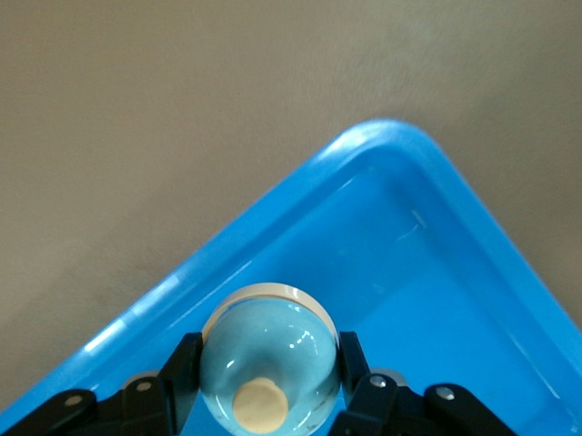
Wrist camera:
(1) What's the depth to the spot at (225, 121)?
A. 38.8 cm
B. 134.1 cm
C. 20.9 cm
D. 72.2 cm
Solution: C. 20.9 cm
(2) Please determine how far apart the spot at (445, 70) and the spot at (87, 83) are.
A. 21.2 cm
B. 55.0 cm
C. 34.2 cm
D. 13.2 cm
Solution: A. 21.2 cm
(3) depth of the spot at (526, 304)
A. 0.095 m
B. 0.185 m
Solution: B. 0.185 m
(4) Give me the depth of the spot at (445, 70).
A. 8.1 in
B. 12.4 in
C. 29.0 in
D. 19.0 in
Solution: A. 8.1 in
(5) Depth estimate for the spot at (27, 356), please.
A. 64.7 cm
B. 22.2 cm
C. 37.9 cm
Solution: B. 22.2 cm
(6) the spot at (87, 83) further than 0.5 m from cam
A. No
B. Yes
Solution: A. No
